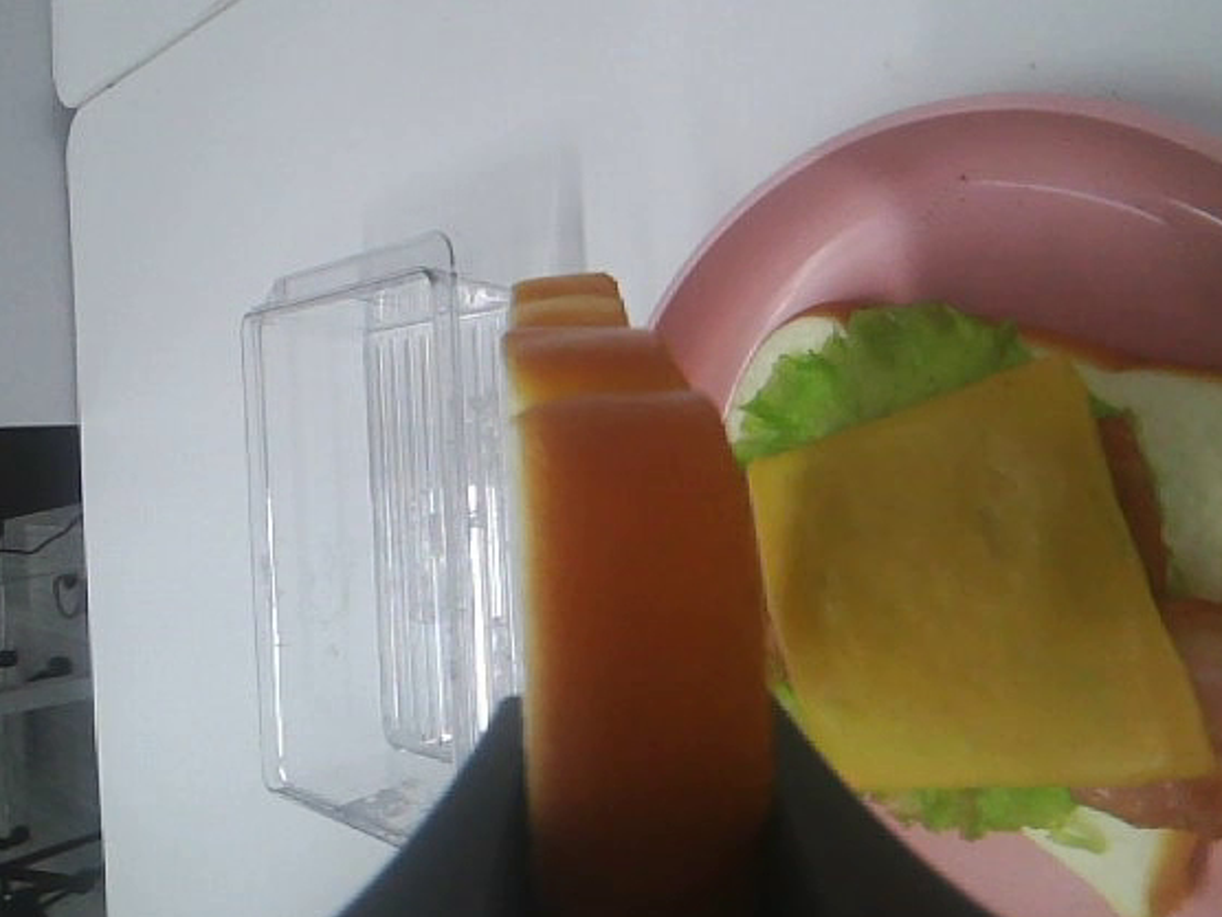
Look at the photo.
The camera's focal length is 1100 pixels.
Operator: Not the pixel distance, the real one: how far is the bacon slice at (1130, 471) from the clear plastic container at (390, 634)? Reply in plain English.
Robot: As the crow flies, the bacon slice at (1130, 471) to the clear plastic container at (390, 634) is 0.309 m.
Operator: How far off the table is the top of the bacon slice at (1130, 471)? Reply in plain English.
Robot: The top of the bacon slice at (1130, 471) is 0.036 m above the table.
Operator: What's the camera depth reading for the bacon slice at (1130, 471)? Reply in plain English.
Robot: The estimated depth of the bacon slice at (1130, 471) from the camera is 0.203 m.
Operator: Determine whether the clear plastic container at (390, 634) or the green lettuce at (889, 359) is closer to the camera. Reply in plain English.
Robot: Comparing the clear plastic container at (390, 634) and the green lettuce at (889, 359), the smaller distance from the camera belongs to the green lettuce.
